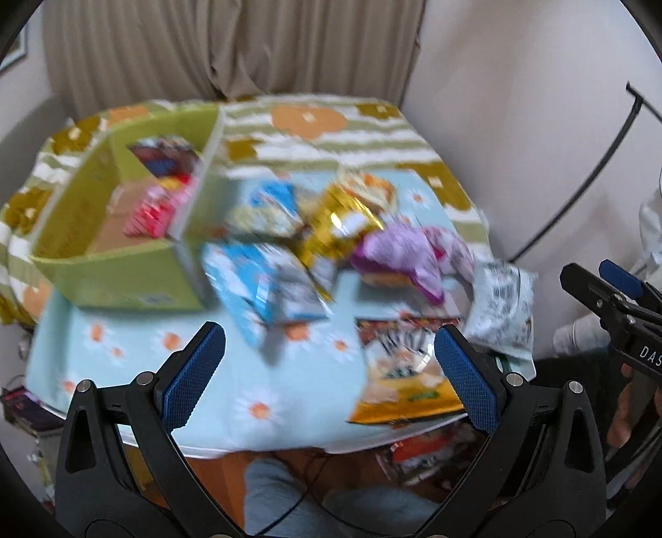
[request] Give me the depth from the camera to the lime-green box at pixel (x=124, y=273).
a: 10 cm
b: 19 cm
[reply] b
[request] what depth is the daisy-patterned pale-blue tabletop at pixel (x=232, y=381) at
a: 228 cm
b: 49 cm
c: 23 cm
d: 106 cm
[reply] c
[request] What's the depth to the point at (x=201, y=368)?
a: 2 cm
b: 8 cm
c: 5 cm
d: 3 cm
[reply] b
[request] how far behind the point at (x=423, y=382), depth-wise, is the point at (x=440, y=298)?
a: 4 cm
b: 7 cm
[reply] b
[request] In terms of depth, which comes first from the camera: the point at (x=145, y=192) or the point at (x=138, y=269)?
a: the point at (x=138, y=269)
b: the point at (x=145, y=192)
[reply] a
